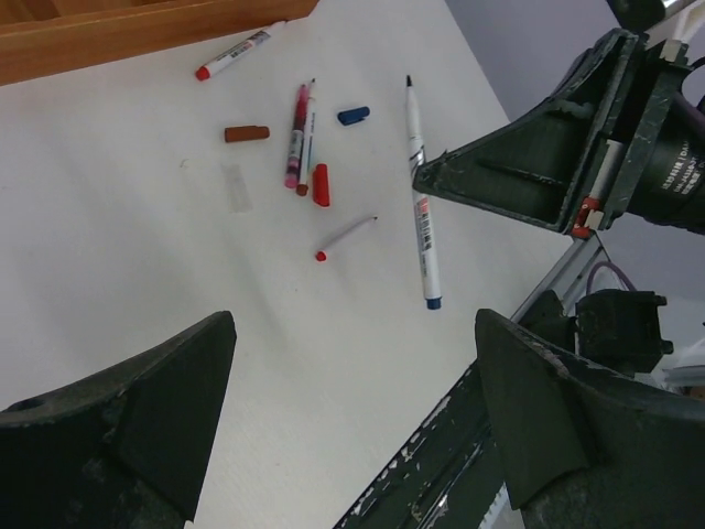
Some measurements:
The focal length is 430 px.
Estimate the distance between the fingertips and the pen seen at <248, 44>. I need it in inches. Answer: My estimate: 13.7 inches.
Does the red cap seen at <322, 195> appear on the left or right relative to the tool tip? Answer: I'm going with left.
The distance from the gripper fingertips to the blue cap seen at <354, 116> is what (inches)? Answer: Estimated at 13.8 inches.
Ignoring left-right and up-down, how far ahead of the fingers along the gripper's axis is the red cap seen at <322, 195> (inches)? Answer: 8.8 inches in the pointing direction.
